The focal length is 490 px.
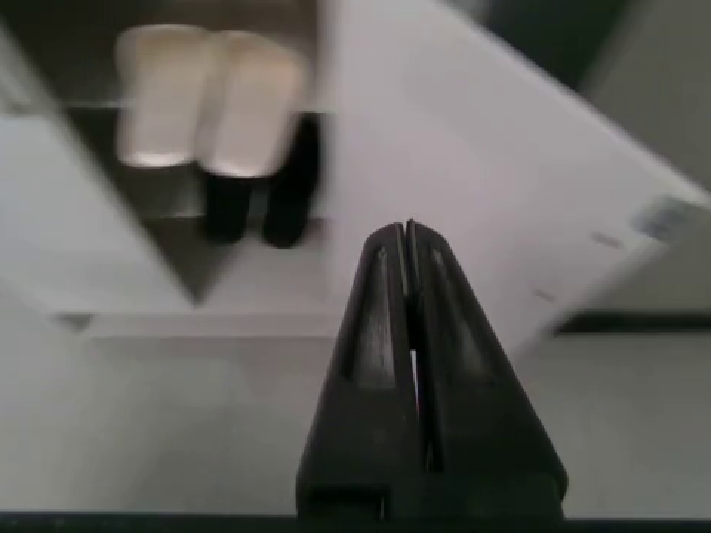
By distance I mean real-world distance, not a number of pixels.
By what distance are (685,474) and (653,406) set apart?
0.137 meters

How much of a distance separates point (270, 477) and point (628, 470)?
69.7 cm

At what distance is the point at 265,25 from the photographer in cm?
52.2

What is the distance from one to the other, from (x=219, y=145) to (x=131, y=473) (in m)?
0.702

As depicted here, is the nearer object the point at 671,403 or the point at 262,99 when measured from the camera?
the point at 262,99

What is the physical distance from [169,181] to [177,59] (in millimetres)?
270

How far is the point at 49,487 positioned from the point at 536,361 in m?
0.964

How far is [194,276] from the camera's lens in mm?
923

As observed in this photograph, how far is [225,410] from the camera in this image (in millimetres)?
946

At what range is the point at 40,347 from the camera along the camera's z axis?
3.261 feet

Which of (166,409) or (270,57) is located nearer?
(270,57)

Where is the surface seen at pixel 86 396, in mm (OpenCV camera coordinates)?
(-519, 251, 952)

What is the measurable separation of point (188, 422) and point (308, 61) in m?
0.721

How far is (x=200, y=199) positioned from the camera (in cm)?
73.3

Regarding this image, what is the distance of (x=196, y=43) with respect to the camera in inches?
19.63

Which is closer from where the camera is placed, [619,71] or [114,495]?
[619,71]

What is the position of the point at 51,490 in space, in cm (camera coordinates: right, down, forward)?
(-55.2, 40.8, 89.5)

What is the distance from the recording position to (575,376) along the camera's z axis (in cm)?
99.7

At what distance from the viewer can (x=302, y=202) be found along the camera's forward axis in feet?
2.313

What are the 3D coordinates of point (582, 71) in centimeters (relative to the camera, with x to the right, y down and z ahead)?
(18.5, -15.9, 38.7)

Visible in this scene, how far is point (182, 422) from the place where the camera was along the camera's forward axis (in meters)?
0.936
